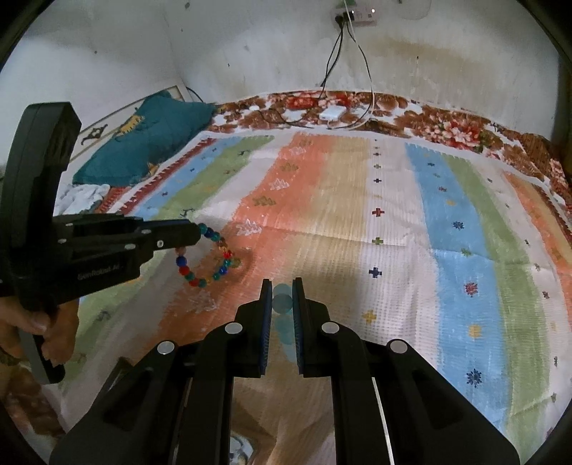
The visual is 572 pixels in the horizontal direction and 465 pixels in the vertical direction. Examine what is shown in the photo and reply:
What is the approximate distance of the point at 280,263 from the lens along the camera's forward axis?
28.1cm

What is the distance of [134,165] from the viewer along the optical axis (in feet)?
1.79

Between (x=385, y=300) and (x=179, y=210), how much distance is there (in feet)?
1.28

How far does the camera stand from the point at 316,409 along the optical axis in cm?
14.7

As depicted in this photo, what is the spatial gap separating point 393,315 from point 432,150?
0.52 meters

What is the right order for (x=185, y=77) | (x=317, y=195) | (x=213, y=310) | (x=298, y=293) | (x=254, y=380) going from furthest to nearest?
(x=185, y=77)
(x=317, y=195)
(x=213, y=310)
(x=254, y=380)
(x=298, y=293)

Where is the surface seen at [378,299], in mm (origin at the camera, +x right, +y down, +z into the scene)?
(103, 73, 223)

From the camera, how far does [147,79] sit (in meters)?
0.75

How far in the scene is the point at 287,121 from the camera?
2.376 feet

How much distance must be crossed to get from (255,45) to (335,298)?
1.08 metres

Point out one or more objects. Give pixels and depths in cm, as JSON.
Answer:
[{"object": "teal cushion", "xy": [150, 140], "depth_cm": 60.6}]

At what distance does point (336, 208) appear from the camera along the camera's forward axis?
34.9 cm

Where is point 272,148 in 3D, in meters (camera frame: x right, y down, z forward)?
(-0.033, -0.226, 0.552)

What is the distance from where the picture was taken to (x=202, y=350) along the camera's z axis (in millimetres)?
66

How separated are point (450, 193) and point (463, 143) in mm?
380

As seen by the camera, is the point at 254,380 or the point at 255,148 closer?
the point at 254,380

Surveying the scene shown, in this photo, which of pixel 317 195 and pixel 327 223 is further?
pixel 317 195

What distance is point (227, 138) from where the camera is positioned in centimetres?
68.6
